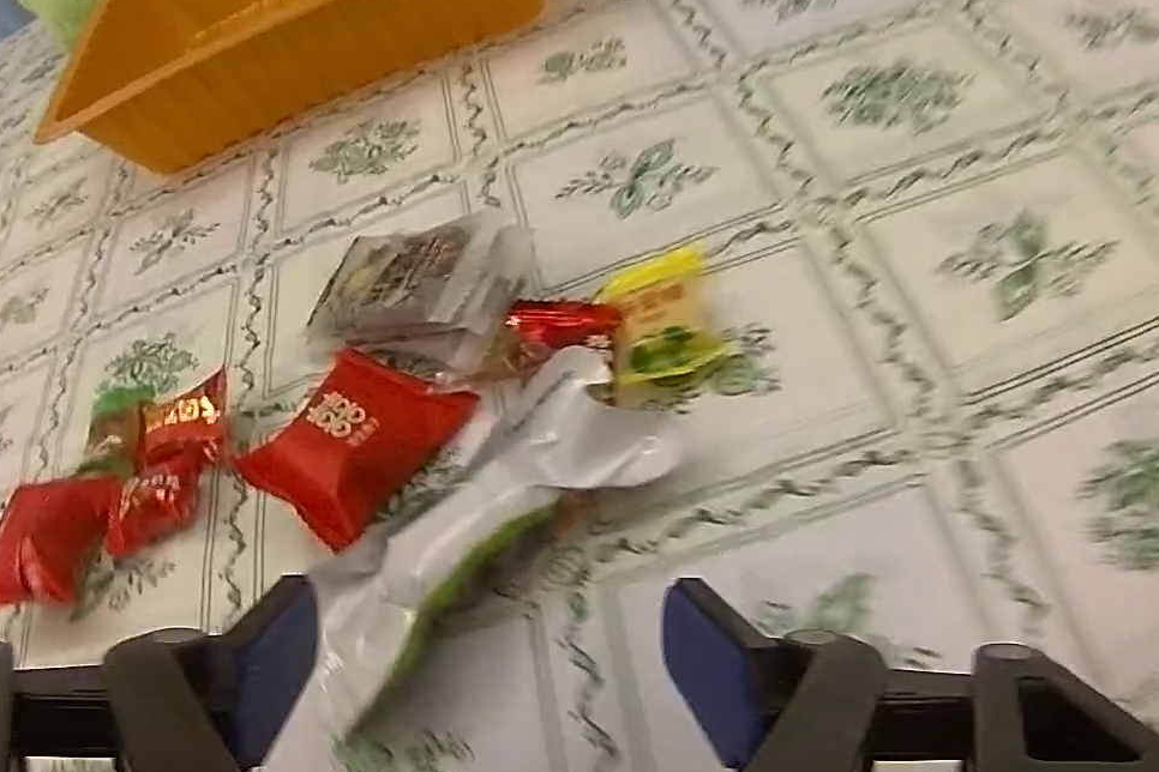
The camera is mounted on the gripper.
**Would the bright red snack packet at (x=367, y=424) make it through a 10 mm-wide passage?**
nope

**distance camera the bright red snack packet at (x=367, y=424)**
approximately 24.7 cm

